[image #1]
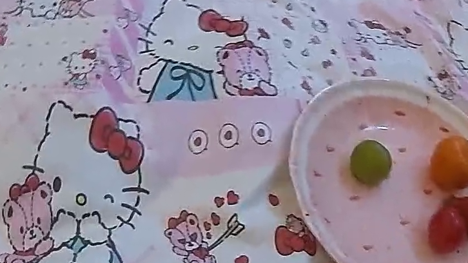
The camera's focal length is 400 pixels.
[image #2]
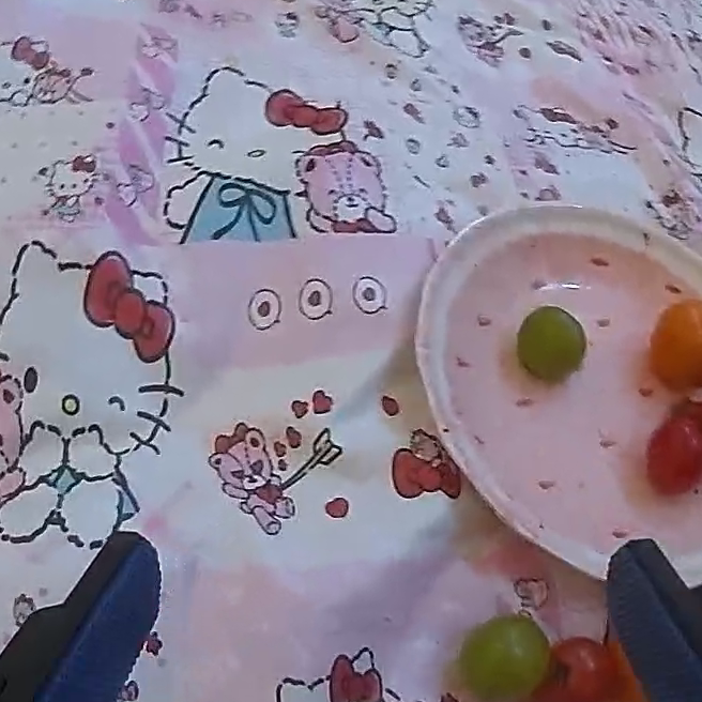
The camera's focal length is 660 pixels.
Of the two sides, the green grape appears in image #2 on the right.
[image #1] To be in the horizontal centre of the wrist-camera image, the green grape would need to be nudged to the left.
